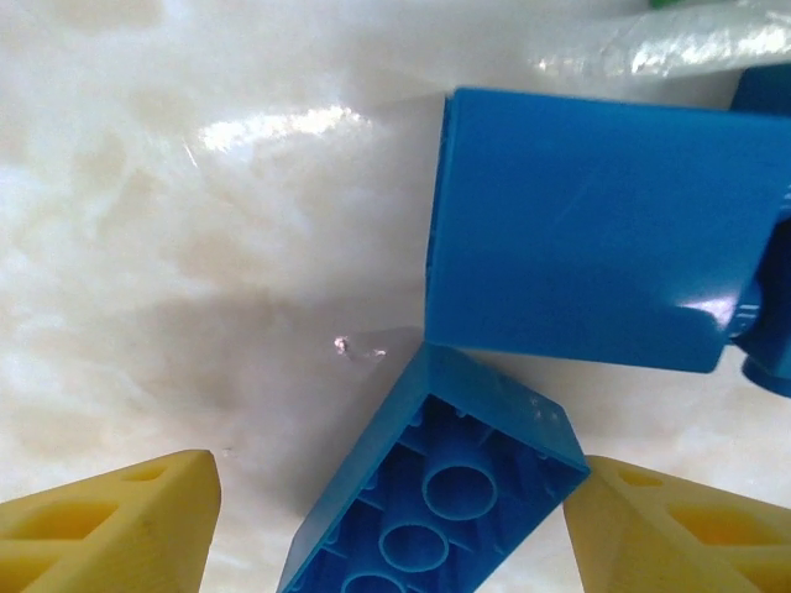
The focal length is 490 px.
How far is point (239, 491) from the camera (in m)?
0.119
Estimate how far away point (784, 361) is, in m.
0.060
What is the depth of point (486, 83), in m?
0.080
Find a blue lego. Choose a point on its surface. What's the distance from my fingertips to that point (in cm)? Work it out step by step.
Where the fingertips would meet: pixel (391, 477), depth ≈ 9.4 cm
Blue lego: pixel (602, 229), depth ≈ 5.7 cm
Forward = object depth - fingertip depth = 5.7 - 9.4 = -3.7 cm
Right of the fingertips ≈ 2.4 cm
Down from the fingertips ≈ -4.3 cm
Straight-line distance = sqrt(forward^2 + right^2 + down^2) = sqrt((-3.7)^2 + 2.4^2 + (-4.3)^2) = 6.2 cm
